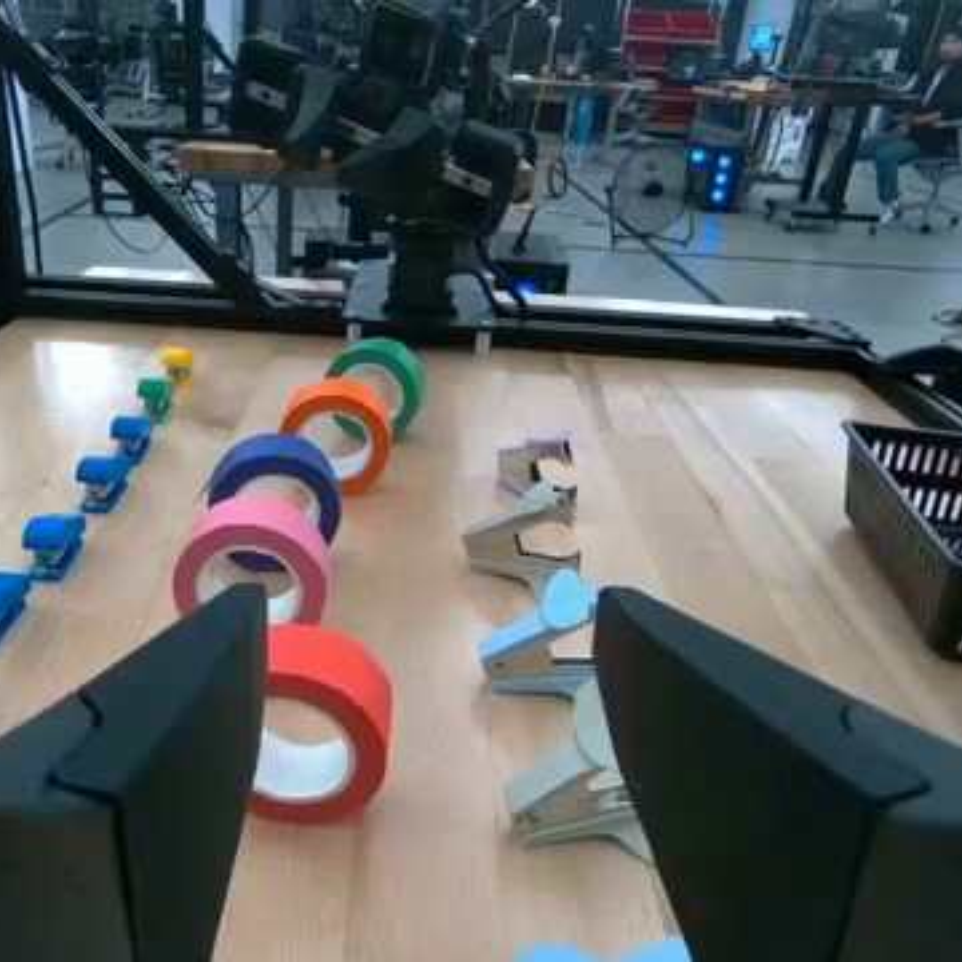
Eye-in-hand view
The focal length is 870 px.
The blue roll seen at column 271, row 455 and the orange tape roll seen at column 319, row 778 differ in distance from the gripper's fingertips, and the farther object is the blue roll.
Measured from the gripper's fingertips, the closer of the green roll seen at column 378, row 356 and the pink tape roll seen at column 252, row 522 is the pink tape roll.
